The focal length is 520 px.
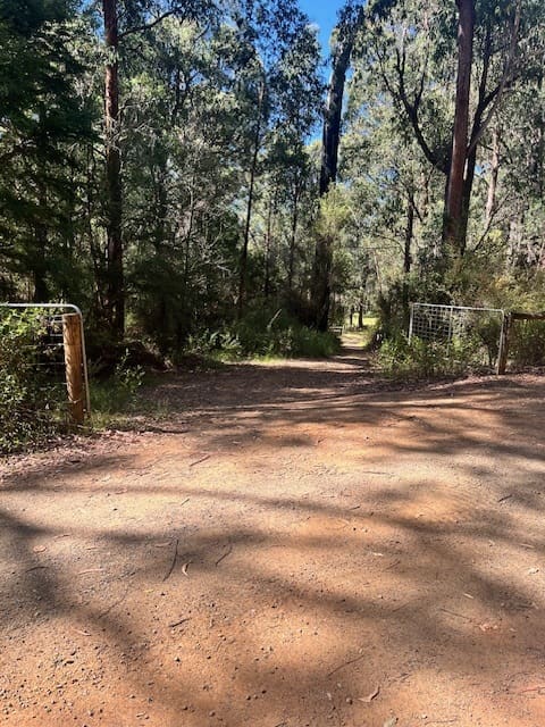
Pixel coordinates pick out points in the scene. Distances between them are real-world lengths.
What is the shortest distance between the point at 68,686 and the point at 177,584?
2.09ft

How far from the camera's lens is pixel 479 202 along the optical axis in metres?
31.1

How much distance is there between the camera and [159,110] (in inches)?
591

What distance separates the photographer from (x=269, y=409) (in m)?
6.95

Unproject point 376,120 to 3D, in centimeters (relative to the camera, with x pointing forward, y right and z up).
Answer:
(2514, 502, 1172)

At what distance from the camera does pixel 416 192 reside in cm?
2783

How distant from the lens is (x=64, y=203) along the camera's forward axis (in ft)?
34.3

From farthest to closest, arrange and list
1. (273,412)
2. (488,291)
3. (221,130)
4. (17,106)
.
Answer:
(221,130) → (488,291) → (17,106) → (273,412)

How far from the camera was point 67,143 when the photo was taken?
10430 mm

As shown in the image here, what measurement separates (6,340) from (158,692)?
3.70m

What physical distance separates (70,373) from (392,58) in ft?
60.8

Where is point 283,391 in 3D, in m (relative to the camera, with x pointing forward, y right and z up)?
(9.92, 0.21, -0.53)

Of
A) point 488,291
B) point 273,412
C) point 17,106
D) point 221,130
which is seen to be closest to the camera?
point 273,412

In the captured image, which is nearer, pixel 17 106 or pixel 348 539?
pixel 348 539

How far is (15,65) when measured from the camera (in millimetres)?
7941

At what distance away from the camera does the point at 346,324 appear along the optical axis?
52.0 metres

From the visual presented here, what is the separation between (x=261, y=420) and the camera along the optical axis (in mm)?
5719

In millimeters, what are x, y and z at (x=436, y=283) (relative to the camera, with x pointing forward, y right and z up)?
(12852, 4054, 1978)

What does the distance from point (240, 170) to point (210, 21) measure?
7.18 metres

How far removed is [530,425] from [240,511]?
3162 millimetres

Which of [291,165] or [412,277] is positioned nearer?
[412,277]

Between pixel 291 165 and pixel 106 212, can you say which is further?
pixel 291 165

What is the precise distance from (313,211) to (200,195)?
825cm
